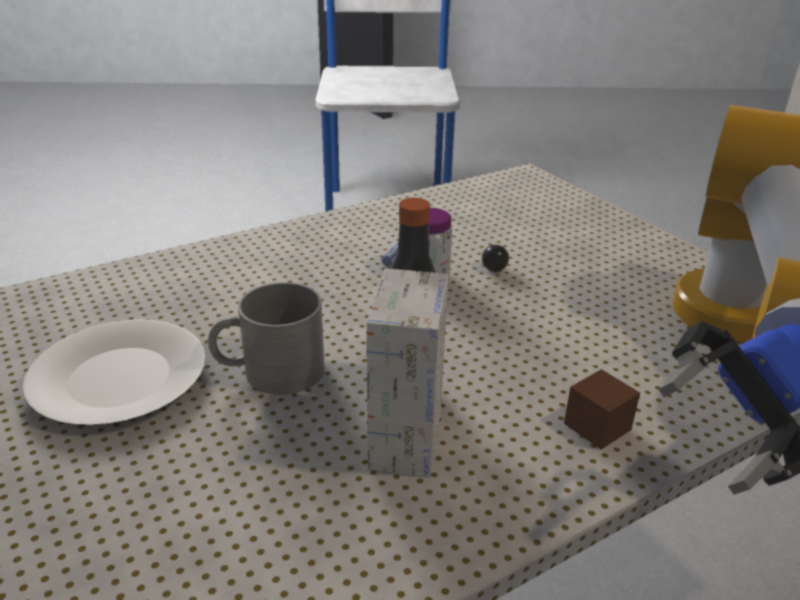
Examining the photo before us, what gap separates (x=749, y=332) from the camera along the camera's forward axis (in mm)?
922

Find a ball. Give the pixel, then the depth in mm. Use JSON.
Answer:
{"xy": [495, 258], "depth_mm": 1052}

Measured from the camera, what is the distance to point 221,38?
3.865 m

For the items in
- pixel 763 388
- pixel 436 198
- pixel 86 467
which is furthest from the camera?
pixel 436 198

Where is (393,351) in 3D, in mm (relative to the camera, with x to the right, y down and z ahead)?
(-6, 45, 656)

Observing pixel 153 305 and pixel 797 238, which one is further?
pixel 153 305

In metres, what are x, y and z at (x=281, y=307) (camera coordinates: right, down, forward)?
(-0.140, 0.009, 0.876)

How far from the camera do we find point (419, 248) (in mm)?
730

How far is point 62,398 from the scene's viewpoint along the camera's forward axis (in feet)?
2.656

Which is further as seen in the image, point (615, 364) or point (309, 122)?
point (309, 122)

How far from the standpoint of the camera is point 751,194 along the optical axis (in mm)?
794

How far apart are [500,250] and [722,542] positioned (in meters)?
0.803

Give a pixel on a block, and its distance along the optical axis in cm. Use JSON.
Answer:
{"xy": [601, 408], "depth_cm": 74.6}

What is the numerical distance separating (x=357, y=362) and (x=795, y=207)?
0.499 meters

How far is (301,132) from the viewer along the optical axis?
3352 millimetres

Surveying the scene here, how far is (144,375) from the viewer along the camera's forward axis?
0.852 meters

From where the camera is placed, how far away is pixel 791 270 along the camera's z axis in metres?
0.713

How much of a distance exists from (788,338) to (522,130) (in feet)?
9.530

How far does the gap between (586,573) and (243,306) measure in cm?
88.4
